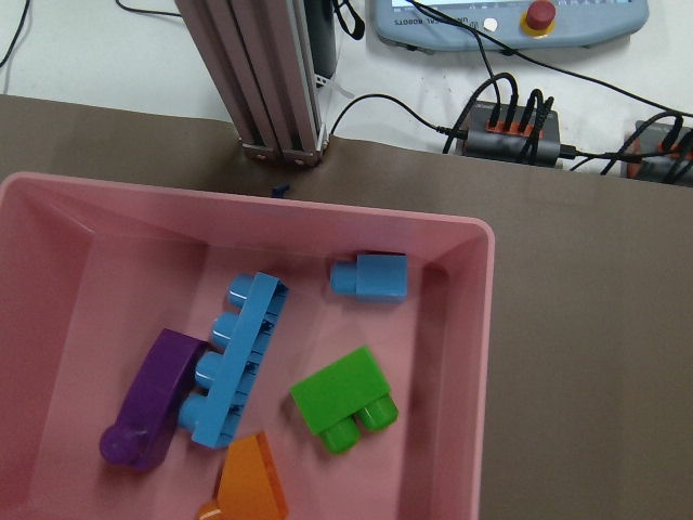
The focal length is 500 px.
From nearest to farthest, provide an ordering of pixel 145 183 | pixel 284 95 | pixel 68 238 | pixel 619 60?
pixel 284 95
pixel 68 238
pixel 145 183
pixel 619 60

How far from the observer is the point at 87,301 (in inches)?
16.18

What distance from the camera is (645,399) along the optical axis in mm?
378

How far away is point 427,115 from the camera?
55.9 cm

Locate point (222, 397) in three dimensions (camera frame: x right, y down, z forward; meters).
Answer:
(-0.088, 0.097, 0.352)

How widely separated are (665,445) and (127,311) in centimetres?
42.8

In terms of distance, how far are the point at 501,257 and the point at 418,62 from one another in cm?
28.4

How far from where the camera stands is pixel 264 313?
1.204 feet

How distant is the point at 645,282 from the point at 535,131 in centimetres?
15.6

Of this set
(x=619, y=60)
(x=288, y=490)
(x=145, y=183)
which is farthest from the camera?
(x=619, y=60)

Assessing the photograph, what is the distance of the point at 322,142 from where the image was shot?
1.360 feet

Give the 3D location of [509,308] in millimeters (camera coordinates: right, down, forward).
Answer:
(129, 40, 399)

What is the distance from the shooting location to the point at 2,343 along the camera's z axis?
34.0 cm

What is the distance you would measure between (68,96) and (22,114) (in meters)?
0.141

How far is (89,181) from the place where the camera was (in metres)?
0.327

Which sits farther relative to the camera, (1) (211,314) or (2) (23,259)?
(1) (211,314)

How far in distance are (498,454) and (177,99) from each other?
19.55 inches

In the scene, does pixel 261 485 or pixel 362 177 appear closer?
pixel 261 485

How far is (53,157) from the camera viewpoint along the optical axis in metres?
0.446

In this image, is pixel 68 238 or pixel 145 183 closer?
pixel 68 238

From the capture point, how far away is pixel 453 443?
1.081 ft

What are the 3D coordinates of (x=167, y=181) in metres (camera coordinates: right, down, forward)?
(-0.157, -0.067, 0.435)

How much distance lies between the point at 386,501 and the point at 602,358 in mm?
198
